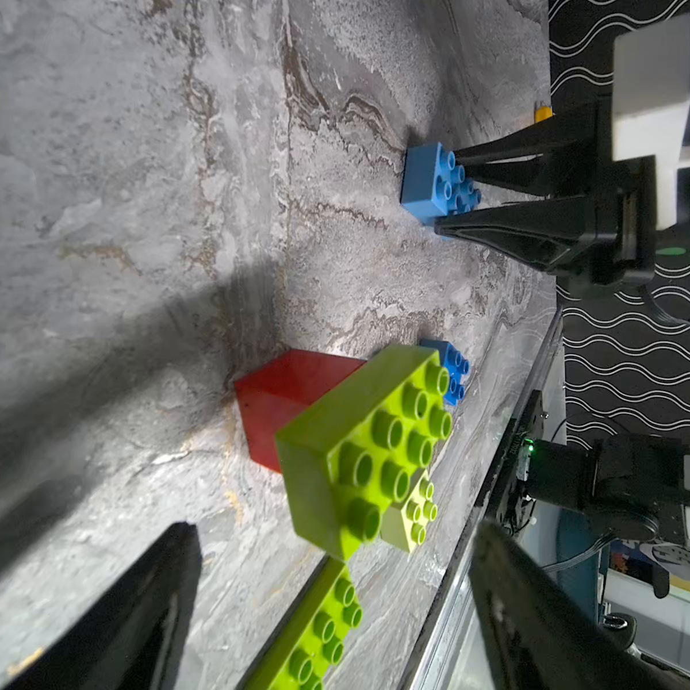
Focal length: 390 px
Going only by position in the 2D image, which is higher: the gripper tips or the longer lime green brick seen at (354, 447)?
the longer lime green brick seen at (354, 447)
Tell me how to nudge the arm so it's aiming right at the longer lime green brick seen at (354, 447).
right 0.004 m; up 0.017 m
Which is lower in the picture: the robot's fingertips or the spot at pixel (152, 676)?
the spot at pixel (152, 676)
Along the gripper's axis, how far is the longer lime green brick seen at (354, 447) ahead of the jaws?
0.013 m
